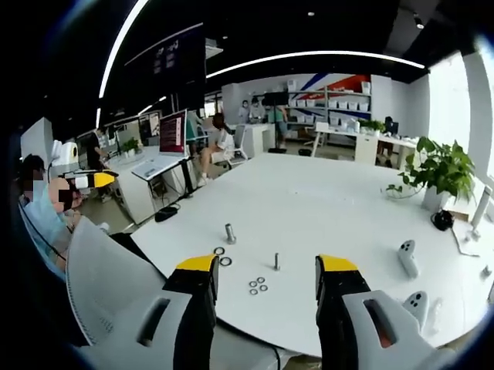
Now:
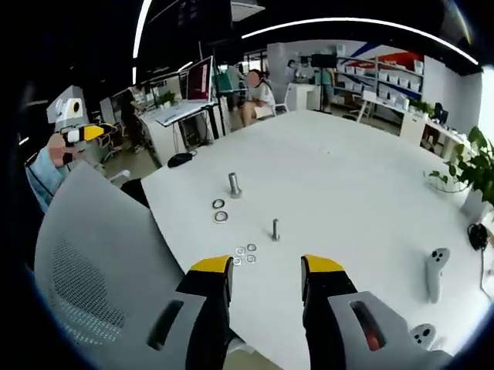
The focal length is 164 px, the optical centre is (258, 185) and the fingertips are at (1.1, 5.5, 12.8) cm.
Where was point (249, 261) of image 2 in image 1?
[263, 290]
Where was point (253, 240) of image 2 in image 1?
[260, 273]
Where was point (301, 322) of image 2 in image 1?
[314, 322]
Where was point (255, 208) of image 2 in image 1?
[252, 248]
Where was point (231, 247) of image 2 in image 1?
[245, 283]
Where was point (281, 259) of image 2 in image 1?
[286, 283]
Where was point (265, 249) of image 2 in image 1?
[271, 279]
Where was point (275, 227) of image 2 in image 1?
[276, 259]
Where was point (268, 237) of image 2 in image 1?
[271, 268]
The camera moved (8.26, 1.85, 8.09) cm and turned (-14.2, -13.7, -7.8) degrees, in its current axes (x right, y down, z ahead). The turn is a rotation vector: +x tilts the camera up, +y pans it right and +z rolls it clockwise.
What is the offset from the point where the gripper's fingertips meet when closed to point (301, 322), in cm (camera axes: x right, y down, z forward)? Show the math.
In image 1: (314, 322)
Lens distortion: too large to triangulate
Estimated depth ≈ 18.1 cm
Right of the camera ≈ 6.6 cm
Down from the camera ≈ 21.4 cm
From the fingertips = (right, down, depth) - fingertips = (6.6, 21.4, 18.1) - (1.1, 5.5, 12.8) = (5.5, 15.9, 5.3) cm
If I closed now, would that point be between the fingertips? no
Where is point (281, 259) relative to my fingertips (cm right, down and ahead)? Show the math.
In image 1: (286, 283)
Lens distortion: noticeable, but triangulation still works here
Without the rotation = (286, 283) rotated by (14.2, 13.7, 7.8) degrees = (313, 243)
Parallax in x = 313 - 281 = 32 px
Pixels from centre = 313 - 258 = 55 px
Depth = (focal length × move right - pixels from centre × move ahead) / parallax = (164 × 8.26 - 55 × 8.09) / 32 = (1354.64 - 444.95) / 32 = 909.69 / 32 = 28.4 cm
Right of the camera ≈ 4.2 cm
Down from the camera ≈ 13.9 cm
From the fingertips = (right, down, depth) - fingertips = (4.2, 13.9, 28.4) - (1.1, 5.5, 12.8) = (3.1, 8.4, 15.6) cm
If I closed now, would that point be between the fingertips? no
